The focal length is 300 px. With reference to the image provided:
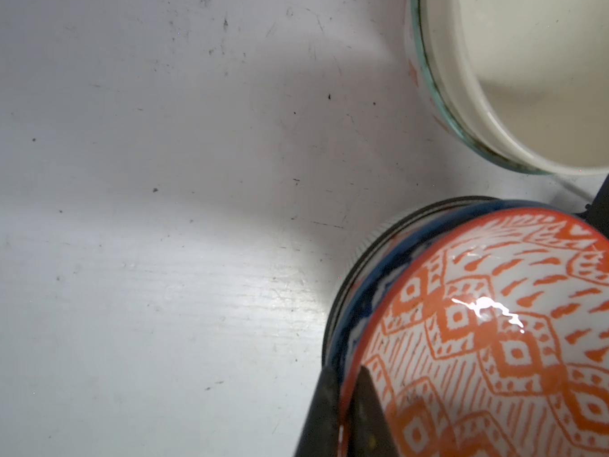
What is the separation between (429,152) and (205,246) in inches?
4.98

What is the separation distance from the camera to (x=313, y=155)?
0.502 ft

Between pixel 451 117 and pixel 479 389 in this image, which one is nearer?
pixel 451 117

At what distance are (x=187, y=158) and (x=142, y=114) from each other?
2.5cm

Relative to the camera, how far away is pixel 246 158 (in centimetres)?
15.1

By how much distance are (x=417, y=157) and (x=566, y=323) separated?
96 mm

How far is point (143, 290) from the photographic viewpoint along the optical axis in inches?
6.41

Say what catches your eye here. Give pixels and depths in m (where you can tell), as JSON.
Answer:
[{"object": "blue patterned bowl", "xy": [360, 279]}, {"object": "orange-red patterned bowl", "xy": [520, 340], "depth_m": 0.127}]

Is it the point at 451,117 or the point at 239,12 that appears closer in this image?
the point at 451,117

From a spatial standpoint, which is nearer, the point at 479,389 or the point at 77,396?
the point at 479,389

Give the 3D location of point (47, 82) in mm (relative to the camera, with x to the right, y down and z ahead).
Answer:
(-106, -58, 138)

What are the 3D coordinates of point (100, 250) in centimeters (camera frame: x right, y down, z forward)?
(-9.4, 0.9, 15.7)

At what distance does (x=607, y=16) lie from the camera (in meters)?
0.109

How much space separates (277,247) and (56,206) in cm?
9.9

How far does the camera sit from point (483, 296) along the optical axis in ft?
0.423

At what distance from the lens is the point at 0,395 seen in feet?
0.555

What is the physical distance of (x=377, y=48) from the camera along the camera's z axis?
142 millimetres

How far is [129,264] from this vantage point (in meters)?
0.159
